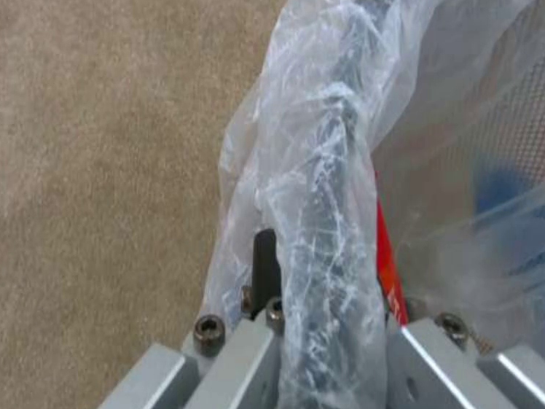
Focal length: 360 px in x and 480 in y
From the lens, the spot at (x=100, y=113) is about 43.4 centimeters away.
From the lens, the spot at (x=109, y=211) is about 40.0 centimeters away.
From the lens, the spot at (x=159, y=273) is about 39.1 centimeters away.
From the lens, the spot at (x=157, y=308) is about 37.9 centimeters away.
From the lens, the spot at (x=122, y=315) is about 37.0 centimeters away.
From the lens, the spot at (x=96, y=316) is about 36.4 centimeters away.
